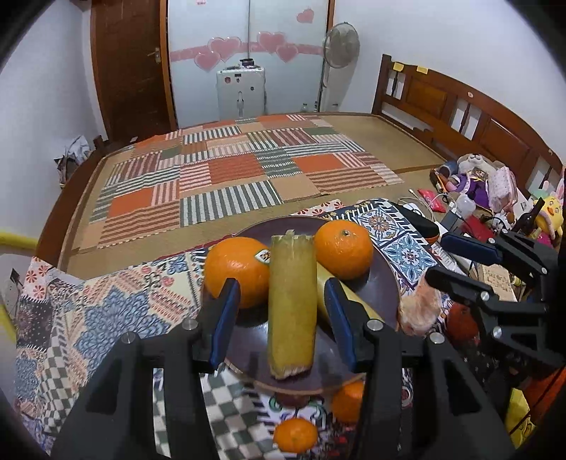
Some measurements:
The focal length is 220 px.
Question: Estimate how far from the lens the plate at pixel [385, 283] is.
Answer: 20.6 centimetres.

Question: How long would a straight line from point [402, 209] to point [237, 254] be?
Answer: 45.2 centimetres.

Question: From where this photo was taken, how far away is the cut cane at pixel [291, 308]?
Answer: 14.7 centimetres.

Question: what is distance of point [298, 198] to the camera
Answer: 63.5 centimetres.

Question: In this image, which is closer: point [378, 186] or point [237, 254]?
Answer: Point [237, 254].

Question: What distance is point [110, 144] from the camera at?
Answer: 186.6 centimetres.

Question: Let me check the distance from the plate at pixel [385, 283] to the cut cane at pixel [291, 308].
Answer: 11.7 centimetres.

